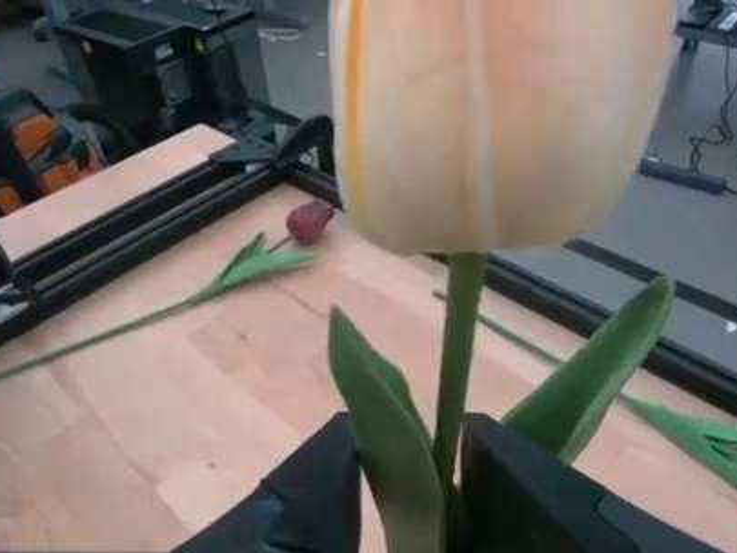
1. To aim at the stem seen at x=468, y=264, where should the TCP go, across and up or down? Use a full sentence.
0.006 m to the right and 0.035 m up should do it.
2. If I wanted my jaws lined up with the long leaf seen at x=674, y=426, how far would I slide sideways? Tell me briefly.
It comes to 0.200 m to the right.
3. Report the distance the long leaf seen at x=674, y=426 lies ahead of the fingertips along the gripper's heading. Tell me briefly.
Around 0.246 m forward.
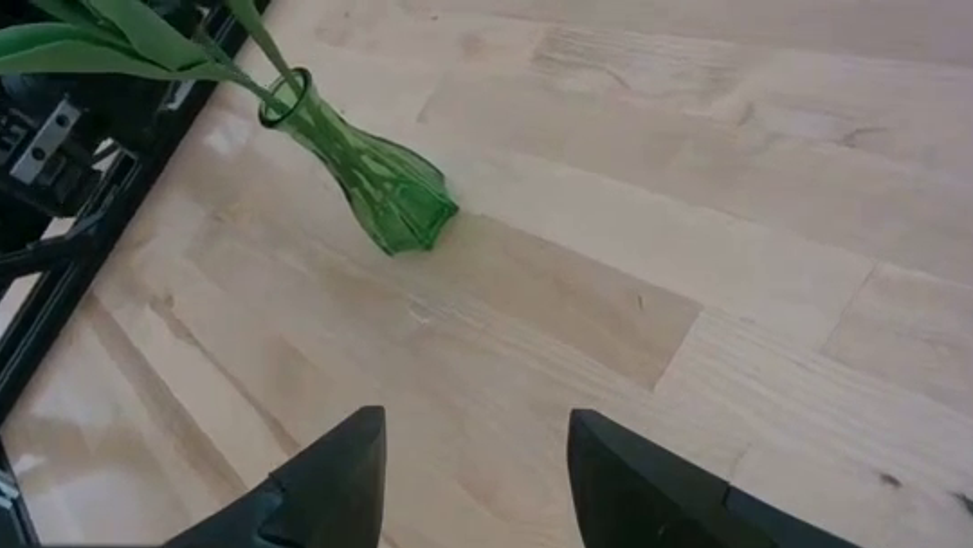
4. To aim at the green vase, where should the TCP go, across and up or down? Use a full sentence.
0.031 m to the left and 0.017 m up should do it.
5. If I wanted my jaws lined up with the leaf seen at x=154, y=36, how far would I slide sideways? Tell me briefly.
It comes to 0.131 m to the left.
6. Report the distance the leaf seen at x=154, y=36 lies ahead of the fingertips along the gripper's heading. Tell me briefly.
Around 0.188 m forward.
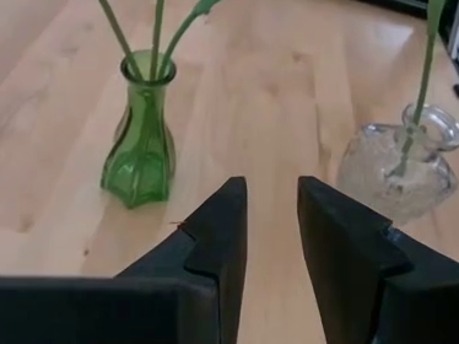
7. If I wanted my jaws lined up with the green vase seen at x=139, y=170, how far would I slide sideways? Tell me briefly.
It comes to 0.087 m to the left.
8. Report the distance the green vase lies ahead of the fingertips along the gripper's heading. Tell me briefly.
Around 0.186 m forward.
